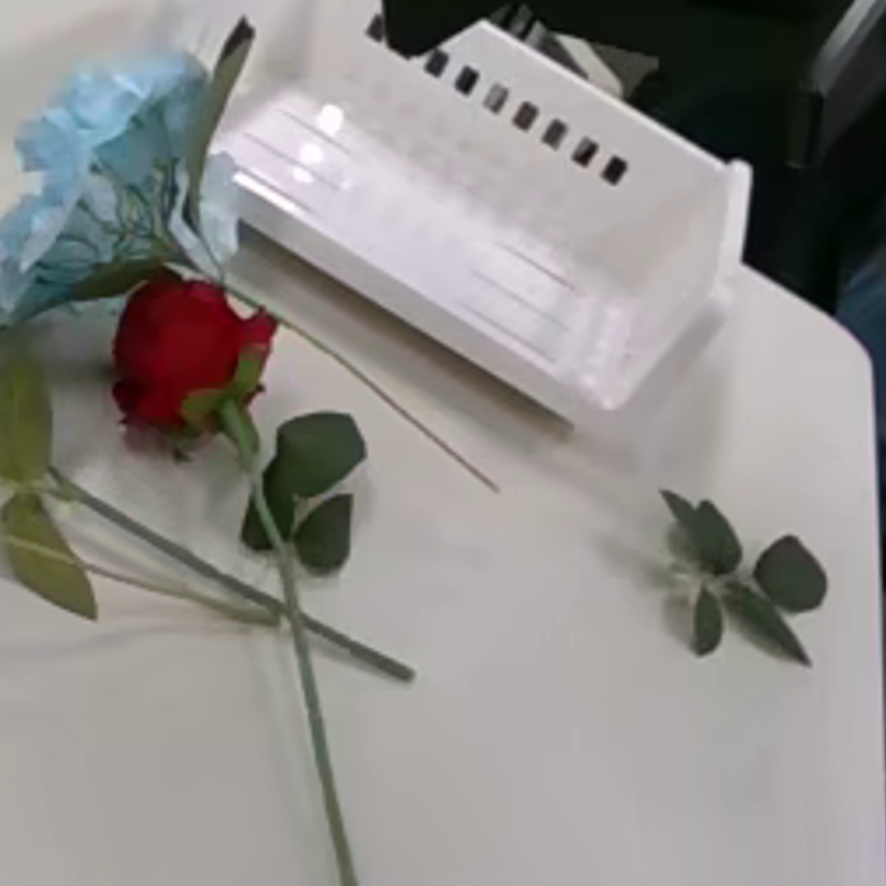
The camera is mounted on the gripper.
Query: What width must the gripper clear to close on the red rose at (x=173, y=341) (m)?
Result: Looks like 0.068m.
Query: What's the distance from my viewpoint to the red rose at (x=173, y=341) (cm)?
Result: About 61.4cm.
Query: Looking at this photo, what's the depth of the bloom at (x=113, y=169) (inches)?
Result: Depth: 24.6in.
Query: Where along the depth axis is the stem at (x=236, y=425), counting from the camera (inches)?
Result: About 24.7in.
